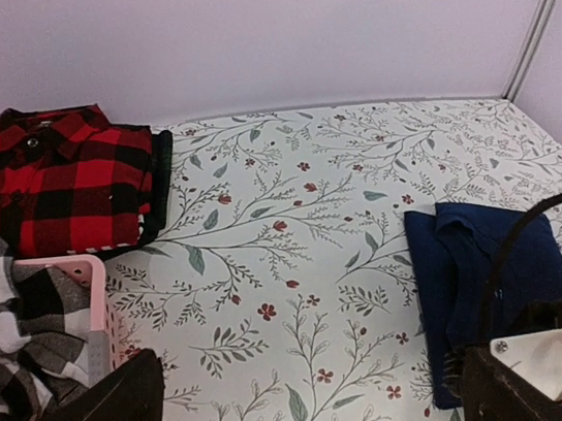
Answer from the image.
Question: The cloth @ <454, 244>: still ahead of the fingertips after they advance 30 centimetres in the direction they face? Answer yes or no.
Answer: no

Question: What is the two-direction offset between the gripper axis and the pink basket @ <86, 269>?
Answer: It's 17.4 centimetres to the left and 6.3 centimetres down.

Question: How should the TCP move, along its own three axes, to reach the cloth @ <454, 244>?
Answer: Using the gripper's own axes, the move from the fingertips to the cloth @ <454, 244> is 15.4 centimetres to the right, 11.6 centimetres down and 24.2 centimetres forward.

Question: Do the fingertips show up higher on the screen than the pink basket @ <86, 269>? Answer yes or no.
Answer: No.

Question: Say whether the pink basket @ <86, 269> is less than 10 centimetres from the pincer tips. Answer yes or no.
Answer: no

